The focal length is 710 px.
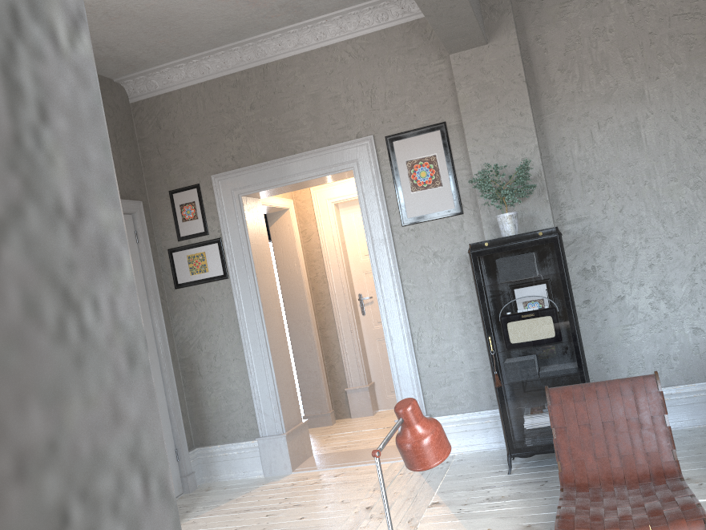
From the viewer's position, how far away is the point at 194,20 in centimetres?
482

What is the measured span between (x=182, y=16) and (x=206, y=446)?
326 centimetres

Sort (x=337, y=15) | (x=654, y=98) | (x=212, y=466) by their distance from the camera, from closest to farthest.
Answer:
1. (x=654, y=98)
2. (x=337, y=15)
3. (x=212, y=466)

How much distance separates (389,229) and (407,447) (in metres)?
3.96

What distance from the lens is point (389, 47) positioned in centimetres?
519

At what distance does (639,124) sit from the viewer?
471 centimetres

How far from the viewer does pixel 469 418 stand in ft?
16.6

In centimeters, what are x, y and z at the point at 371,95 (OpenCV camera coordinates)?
(14, -125, 525)

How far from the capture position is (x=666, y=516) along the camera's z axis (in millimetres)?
2423

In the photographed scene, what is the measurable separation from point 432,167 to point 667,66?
1684mm

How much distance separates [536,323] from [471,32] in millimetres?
1870

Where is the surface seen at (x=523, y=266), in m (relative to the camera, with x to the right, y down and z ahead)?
(1.05, 0.01, 4.36)

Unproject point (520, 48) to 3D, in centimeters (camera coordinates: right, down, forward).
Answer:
(116, -150, 492)

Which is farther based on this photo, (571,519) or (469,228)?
(469,228)

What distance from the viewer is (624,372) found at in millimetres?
4789

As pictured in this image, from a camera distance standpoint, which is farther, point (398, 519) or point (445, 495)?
point (445, 495)

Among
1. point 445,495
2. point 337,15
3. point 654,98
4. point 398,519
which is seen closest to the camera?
point 398,519

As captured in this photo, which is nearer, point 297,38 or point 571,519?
point 571,519

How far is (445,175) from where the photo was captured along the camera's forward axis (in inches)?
201

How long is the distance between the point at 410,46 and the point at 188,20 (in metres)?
1.56

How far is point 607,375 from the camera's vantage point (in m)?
4.82

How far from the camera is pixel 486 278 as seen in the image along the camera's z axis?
14.5 feet

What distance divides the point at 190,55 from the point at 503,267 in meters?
2.92
